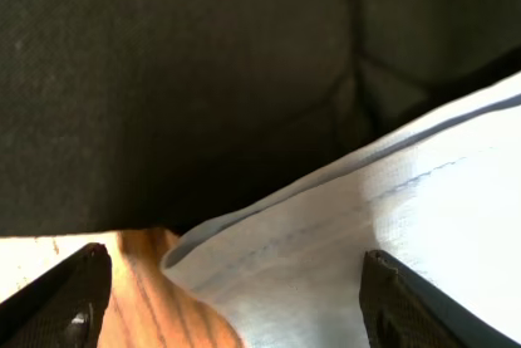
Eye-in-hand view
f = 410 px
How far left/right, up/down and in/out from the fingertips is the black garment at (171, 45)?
Left: 11 mm / up: 52 mm / forward: 1 mm

